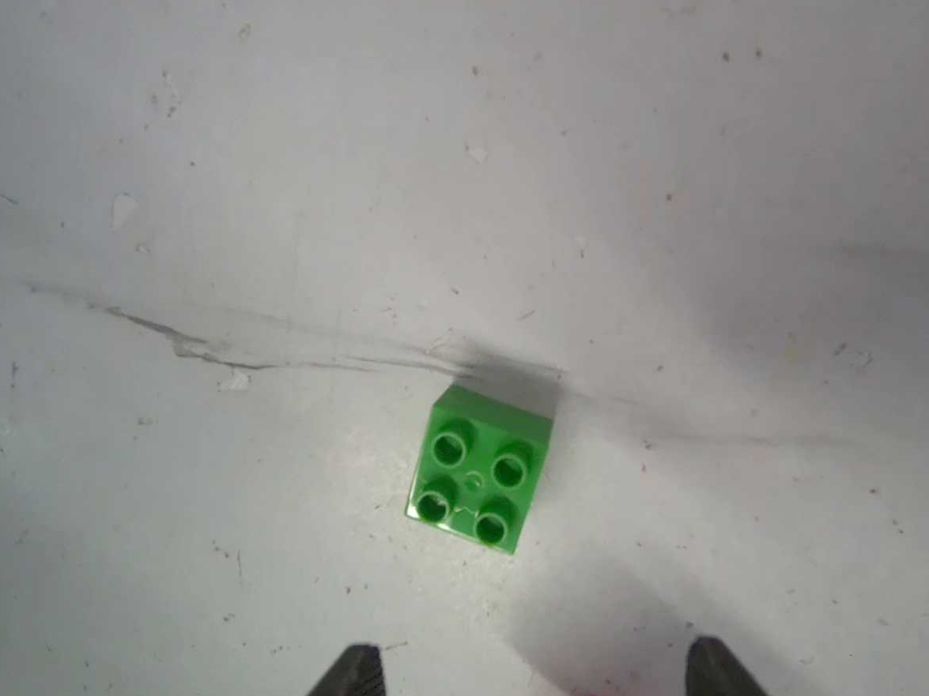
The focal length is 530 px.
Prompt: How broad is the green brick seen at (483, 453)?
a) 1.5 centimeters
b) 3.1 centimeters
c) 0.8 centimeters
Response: b

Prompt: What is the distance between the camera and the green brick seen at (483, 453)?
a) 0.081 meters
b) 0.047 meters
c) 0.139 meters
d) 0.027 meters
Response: c

